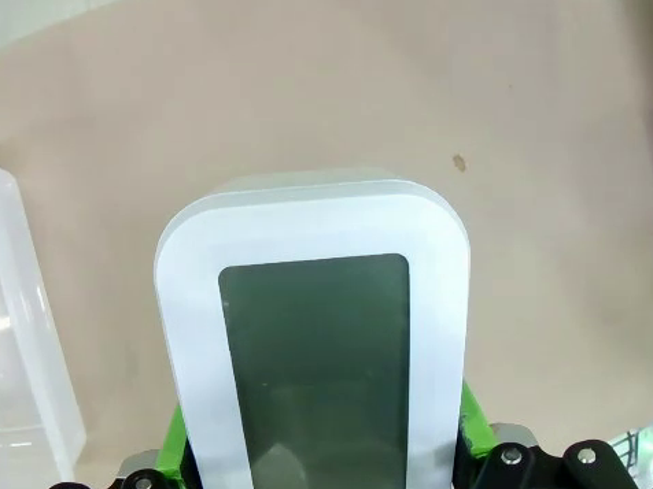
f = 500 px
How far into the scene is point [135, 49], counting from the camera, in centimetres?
about 42.4 cm
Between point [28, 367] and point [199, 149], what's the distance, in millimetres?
about 244 mm
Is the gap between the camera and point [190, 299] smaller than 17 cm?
yes
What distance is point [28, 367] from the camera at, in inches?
about 13.3 in
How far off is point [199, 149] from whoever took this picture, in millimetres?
about 438 mm
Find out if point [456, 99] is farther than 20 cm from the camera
yes
